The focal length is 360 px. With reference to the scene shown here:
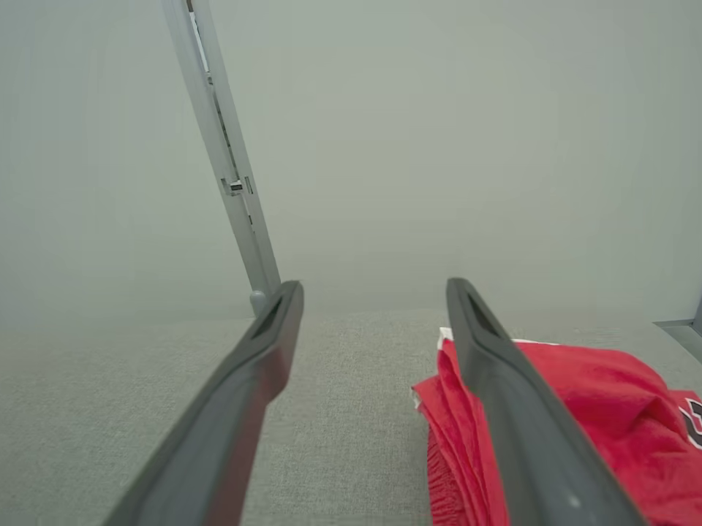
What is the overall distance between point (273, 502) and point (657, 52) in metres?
0.82

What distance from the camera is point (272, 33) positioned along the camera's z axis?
0.61m

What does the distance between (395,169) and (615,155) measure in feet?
1.31

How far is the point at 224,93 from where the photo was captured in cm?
66.2

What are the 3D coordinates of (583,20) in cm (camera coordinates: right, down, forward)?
(37.2, -38.9, 54.5)

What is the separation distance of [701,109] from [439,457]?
30.18 inches

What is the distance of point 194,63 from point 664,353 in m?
0.81

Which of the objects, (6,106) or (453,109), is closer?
(453,109)

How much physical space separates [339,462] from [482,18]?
657 mm

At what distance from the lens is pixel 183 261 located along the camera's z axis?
2.732 feet

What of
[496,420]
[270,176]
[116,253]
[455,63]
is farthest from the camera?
[116,253]

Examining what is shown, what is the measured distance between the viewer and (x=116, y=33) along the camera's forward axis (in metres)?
0.64

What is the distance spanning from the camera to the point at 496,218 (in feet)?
2.30

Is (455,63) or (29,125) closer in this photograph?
(455,63)

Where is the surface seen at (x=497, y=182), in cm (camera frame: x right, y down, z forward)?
(27.8, -15.3, 67.1)

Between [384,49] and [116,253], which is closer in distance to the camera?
[384,49]

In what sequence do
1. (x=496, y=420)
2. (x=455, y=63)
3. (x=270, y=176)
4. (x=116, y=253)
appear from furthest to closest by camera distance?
(x=116, y=253) > (x=270, y=176) > (x=455, y=63) > (x=496, y=420)

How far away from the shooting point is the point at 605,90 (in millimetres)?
584

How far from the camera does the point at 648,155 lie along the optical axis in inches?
24.35

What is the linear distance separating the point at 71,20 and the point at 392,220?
2.295ft

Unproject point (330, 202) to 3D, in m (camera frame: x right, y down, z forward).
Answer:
(-0.041, -0.122, 0.730)

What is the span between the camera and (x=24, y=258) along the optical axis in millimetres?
880

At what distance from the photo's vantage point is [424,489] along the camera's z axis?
0.25 metres
